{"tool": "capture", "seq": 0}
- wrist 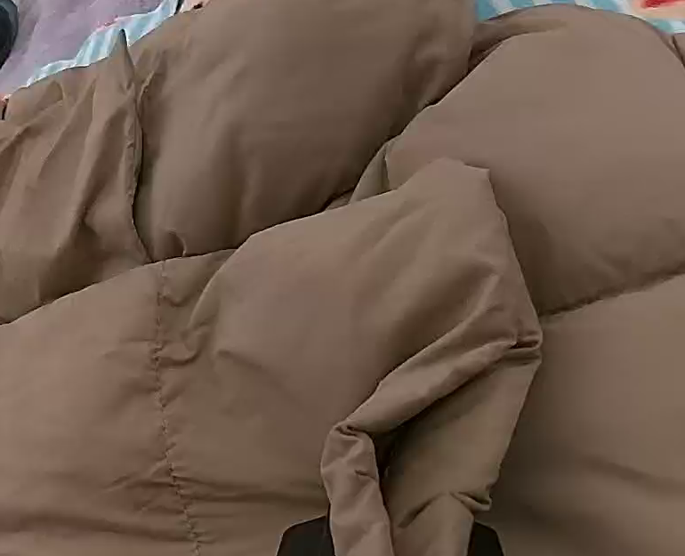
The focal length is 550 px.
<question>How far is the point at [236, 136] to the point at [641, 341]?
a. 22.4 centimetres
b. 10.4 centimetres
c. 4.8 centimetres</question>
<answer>b.</answer>
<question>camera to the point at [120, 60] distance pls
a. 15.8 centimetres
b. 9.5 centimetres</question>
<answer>a.</answer>
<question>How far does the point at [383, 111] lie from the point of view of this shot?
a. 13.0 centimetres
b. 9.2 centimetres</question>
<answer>a.</answer>
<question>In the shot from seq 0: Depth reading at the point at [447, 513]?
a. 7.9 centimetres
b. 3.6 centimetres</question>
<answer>a.</answer>
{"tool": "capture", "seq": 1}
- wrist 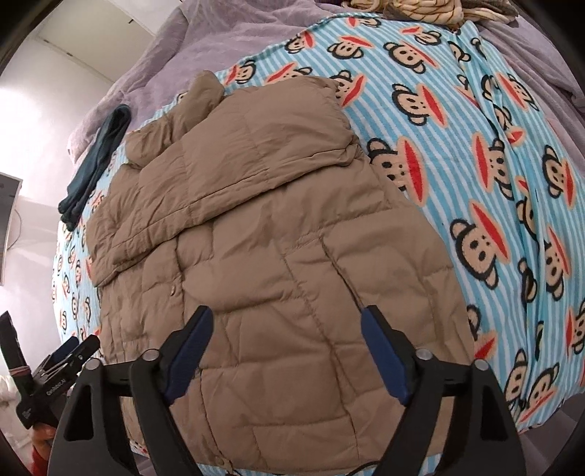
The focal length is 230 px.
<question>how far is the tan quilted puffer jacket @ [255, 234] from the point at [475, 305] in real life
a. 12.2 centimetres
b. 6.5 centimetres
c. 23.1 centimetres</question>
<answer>c.</answer>
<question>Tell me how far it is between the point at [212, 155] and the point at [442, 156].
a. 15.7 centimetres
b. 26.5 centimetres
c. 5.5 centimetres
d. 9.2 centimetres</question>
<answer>b.</answer>
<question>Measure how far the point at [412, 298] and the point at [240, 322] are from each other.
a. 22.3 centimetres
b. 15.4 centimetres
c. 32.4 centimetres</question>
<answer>b.</answer>
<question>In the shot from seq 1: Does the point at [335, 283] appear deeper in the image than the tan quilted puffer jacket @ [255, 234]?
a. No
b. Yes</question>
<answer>a.</answer>
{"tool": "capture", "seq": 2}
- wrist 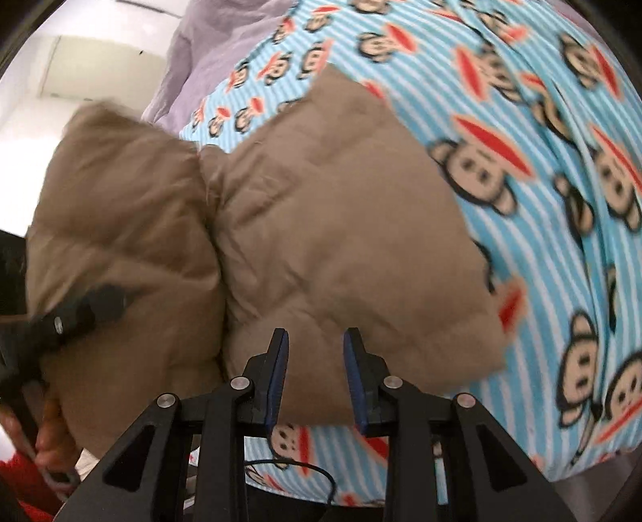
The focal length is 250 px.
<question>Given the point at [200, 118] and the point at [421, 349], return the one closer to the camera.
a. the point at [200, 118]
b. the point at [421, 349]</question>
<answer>b.</answer>
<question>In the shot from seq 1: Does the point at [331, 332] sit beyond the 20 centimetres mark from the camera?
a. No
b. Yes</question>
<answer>a.</answer>
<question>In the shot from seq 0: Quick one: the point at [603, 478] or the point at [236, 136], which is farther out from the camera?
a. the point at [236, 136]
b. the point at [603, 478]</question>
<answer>a.</answer>
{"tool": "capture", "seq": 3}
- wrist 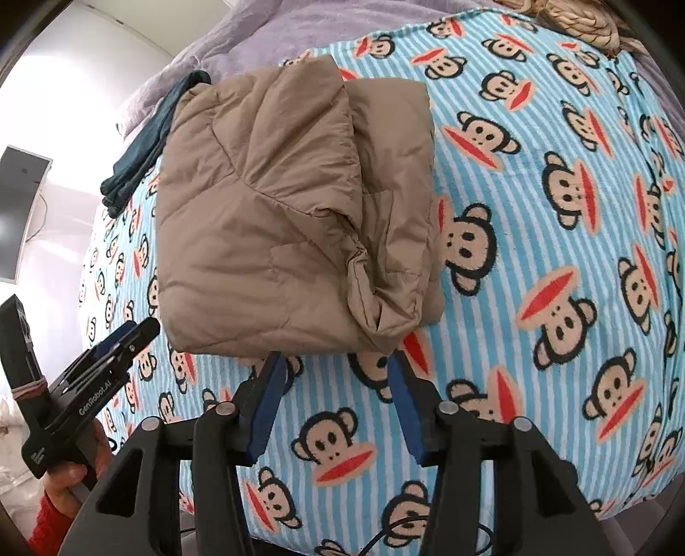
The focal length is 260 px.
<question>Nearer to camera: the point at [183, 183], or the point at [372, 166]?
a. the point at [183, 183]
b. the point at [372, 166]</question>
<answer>b.</answer>
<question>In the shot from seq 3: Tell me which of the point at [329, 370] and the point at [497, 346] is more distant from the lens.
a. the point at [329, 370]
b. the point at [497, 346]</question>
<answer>a.</answer>
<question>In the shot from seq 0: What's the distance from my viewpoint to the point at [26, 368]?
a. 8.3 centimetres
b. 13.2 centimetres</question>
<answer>b.</answer>
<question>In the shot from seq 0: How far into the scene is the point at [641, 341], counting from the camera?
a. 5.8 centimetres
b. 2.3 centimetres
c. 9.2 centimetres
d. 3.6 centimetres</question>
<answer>c.</answer>
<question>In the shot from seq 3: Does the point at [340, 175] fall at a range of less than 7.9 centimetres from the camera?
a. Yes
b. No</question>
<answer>b.</answer>
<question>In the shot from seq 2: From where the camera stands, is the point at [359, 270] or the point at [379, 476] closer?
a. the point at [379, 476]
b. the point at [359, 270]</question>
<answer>b.</answer>
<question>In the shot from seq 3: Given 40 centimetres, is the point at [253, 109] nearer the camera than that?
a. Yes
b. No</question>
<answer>a.</answer>
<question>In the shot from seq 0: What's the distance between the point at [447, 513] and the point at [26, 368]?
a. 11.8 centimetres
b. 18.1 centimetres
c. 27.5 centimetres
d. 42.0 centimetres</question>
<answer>a.</answer>
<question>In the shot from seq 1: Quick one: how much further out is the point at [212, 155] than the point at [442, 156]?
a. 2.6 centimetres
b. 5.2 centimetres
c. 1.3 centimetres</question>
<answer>b.</answer>
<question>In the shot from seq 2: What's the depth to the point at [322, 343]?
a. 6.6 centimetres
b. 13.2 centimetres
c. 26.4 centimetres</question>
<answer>b.</answer>
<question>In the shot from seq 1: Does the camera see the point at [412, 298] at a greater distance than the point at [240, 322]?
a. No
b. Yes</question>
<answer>a.</answer>
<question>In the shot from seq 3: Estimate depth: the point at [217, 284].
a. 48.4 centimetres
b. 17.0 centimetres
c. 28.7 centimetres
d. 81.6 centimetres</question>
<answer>b.</answer>
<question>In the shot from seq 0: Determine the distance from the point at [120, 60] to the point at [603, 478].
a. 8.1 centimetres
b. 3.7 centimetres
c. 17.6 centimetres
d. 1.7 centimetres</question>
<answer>c.</answer>
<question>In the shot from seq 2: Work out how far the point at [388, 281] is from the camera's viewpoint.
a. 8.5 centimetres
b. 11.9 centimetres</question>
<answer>b.</answer>
